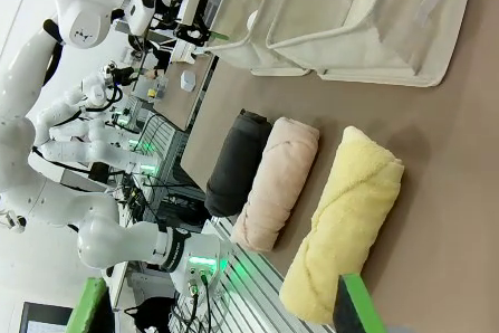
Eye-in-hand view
> Hey, quick question: would the yellow towel at pixel (x=361, y=190) be narrow enough for the gripper if the fingers open to 17 cm? True or false?
true
> Given the dark grey towel at pixel (x=229, y=184), is the yellow towel at pixel (x=361, y=190) left or right of it in the image?
right
> Is the cream towel at pixel (x=291, y=148) over 14 cm across? True or false?
false
> which direction in depth does the yellow towel at pixel (x=361, y=190) travel to get to the dark grey towel at pixel (x=229, y=184): farther from the camera or closer to it?
farther
> Express, in the camera's frame, the shift needed to bring the cream towel at pixel (x=291, y=148) to the location of the yellow towel at pixel (x=361, y=190): left/right, up/down, forward/back. Measure in cm.
right 5.3, down 5.8, back 16.3
